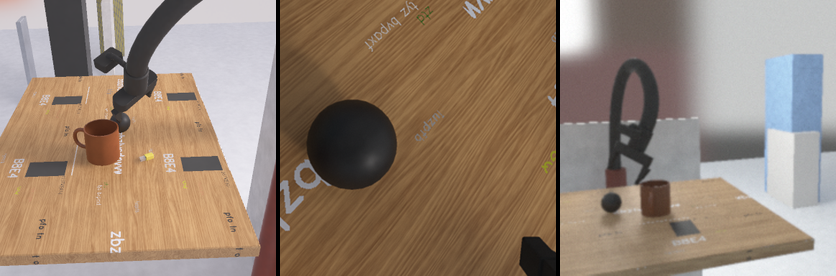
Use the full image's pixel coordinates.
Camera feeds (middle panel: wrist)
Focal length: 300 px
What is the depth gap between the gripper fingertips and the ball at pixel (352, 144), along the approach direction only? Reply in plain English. The ball at pixel (352, 144) lies ahead of the gripper tips, along the gripper axis, by 45 mm.
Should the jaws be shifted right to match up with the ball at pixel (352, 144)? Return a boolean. False
